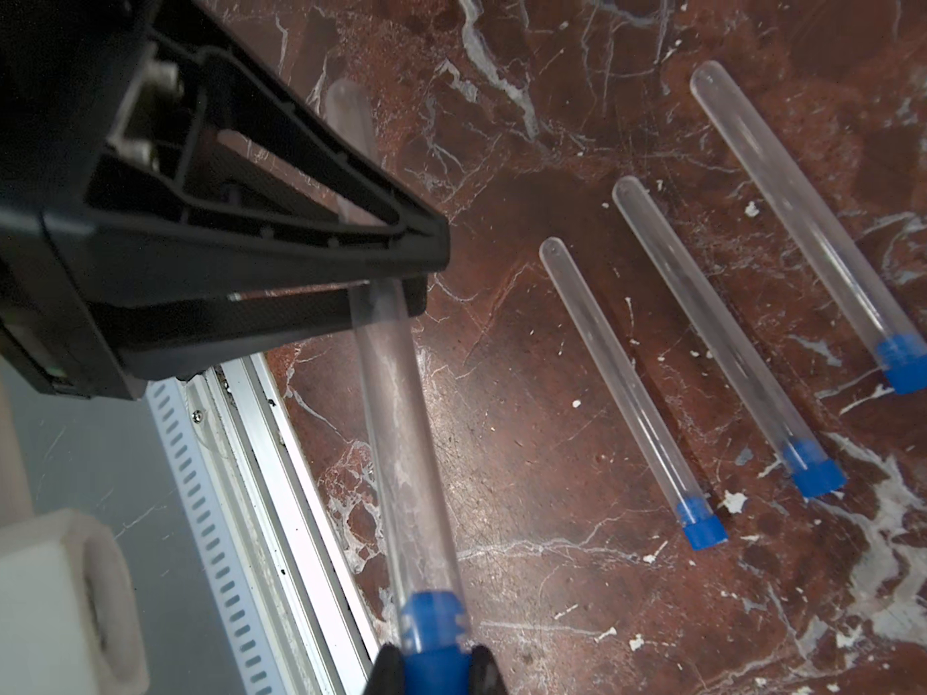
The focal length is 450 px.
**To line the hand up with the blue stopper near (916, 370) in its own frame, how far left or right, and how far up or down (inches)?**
7.4 inches right / 0.8 inches up

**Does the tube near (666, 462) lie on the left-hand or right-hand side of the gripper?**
right

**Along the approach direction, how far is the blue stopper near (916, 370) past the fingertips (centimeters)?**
about 10.1 centimeters

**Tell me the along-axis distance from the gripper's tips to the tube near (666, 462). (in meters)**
about 0.121 meters

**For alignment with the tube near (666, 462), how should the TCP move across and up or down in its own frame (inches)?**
4.4 inches right / 1.2 inches down

